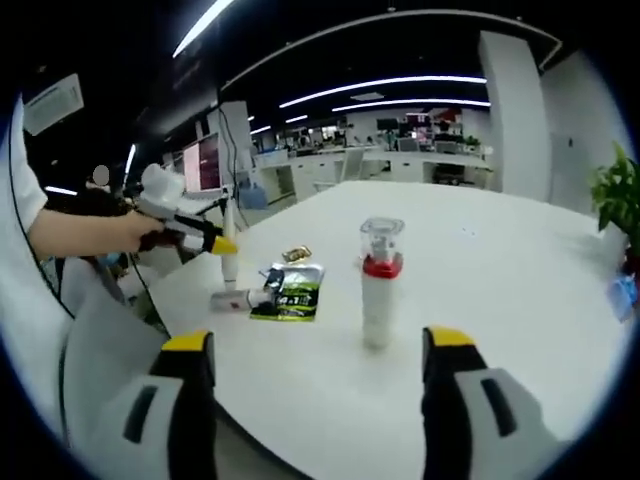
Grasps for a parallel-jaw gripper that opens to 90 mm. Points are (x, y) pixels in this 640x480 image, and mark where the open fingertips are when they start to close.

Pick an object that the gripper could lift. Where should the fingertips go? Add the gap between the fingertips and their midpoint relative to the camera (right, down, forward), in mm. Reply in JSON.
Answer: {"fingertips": [[350, 253], [414, 252]], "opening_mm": 64, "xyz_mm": [64, 14, 200]}

